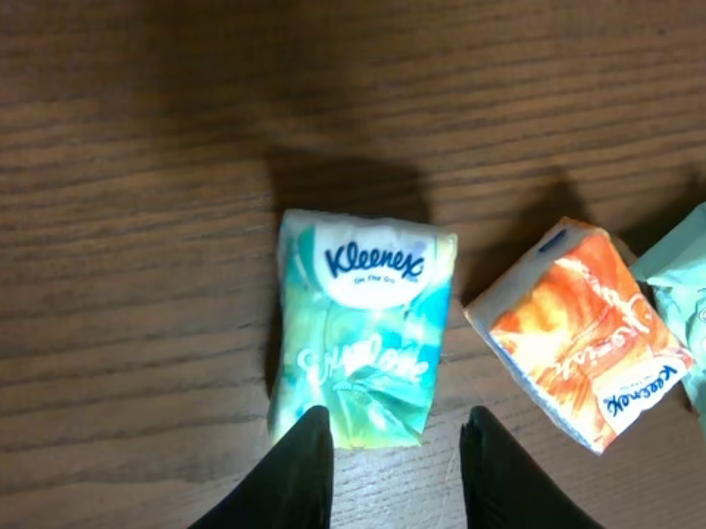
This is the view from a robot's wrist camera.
Do I correct left or right to get aligned with the orange tissue pack?
Right.
What advance is still needed to bring the fingertips level with the orange tissue pack? No need to be exact.
Around 0.06 m.
